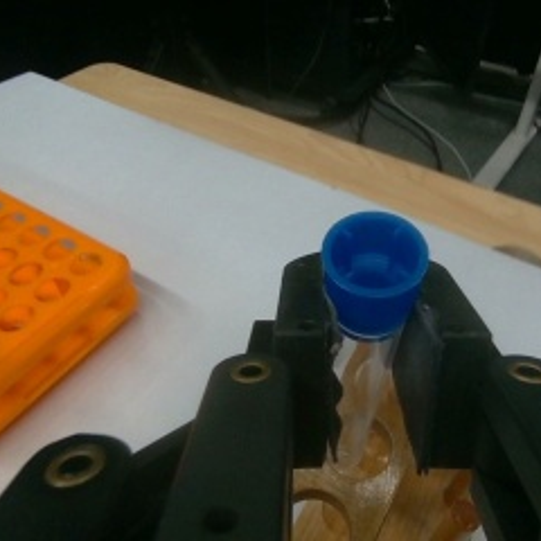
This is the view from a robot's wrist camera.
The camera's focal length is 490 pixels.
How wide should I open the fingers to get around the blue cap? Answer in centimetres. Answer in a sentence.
I'd estimate 1.7 cm.
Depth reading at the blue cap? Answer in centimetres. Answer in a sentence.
Its depth is about 8.8 cm.
